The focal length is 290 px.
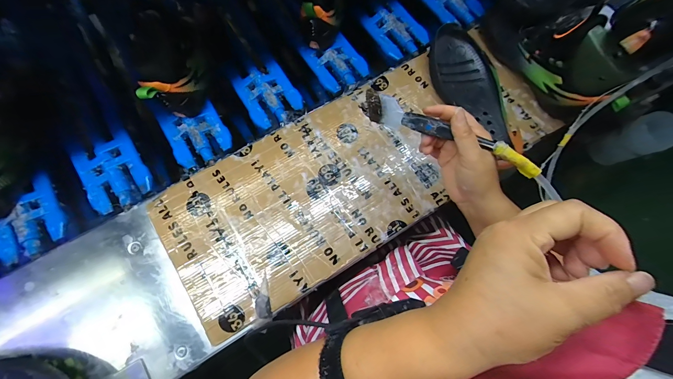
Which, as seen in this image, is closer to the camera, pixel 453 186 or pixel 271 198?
pixel 453 186

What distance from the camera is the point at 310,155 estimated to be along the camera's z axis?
45.3cm

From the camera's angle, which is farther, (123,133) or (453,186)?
(123,133)

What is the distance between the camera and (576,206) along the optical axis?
0.158 m

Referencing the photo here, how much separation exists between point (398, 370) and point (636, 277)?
0.136m

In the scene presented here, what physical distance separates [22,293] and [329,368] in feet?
1.502

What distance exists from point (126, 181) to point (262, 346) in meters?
0.356

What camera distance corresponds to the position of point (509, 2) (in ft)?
1.528

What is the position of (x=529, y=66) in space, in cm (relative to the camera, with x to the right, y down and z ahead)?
(32.0, -20.3, 48.3)

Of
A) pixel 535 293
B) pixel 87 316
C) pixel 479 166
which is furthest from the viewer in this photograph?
pixel 87 316

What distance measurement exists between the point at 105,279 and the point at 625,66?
75.4 centimetres

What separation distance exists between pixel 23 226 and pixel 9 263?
55mm

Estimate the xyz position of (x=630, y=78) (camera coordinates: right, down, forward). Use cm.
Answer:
(40.9, -15.5, 40.6)

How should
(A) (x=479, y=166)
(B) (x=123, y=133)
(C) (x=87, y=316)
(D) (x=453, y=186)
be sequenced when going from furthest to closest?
(B) (x=123, y=133)
(C) (x=87, y=316)
(D) (x=453, y=186)
(A) (x=479, y=166)

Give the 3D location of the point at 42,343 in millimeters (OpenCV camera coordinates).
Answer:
(-382, 200, 379)

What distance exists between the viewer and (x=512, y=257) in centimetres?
15.6

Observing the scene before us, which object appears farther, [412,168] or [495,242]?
[412,168]

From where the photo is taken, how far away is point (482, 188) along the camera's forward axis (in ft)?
1.029

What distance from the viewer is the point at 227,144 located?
0.497 meters

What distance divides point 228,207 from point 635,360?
0.430 meters

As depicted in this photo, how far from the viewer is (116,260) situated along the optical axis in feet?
1.323

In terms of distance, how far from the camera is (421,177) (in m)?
0.454

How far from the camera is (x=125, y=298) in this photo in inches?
15.36
